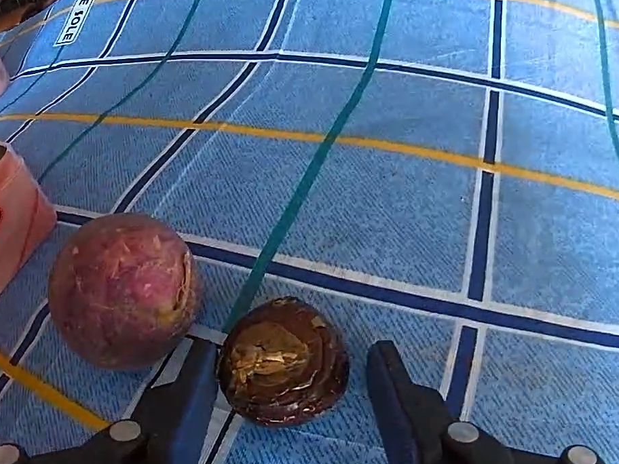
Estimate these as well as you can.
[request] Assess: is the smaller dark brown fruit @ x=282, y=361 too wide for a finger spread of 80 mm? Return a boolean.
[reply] false
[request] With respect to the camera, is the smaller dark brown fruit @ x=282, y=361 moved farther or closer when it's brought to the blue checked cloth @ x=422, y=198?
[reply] farther
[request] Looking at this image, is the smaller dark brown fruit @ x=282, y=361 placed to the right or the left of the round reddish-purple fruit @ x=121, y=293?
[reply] right
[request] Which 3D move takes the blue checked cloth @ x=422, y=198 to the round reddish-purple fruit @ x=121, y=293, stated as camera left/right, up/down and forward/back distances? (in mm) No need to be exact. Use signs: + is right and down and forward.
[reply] (-101, 33, -61)
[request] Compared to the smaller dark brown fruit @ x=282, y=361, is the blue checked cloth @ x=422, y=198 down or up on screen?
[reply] up
